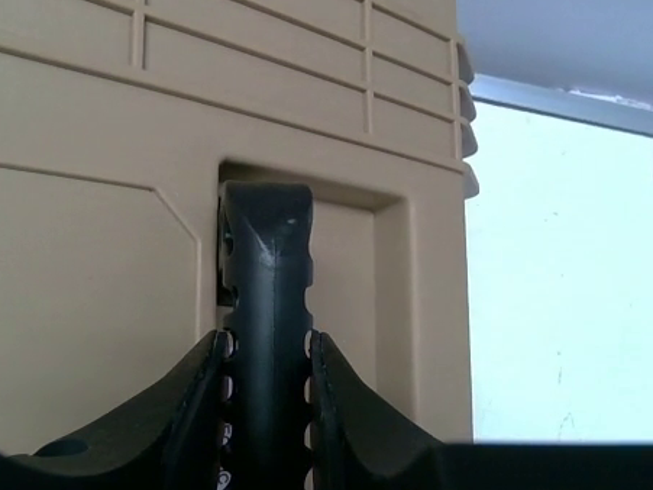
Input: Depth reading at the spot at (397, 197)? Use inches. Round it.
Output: 9 inches
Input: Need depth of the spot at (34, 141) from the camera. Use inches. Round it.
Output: 5 inches
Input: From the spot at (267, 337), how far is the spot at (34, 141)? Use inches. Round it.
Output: 3 inches
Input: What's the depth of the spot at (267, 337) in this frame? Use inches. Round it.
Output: 5 inches
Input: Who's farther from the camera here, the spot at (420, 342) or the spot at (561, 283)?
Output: the spot at (561, 283)
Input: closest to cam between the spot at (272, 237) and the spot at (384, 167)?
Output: the spot at (272, 237)
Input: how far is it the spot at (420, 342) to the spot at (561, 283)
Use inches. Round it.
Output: 12 inches
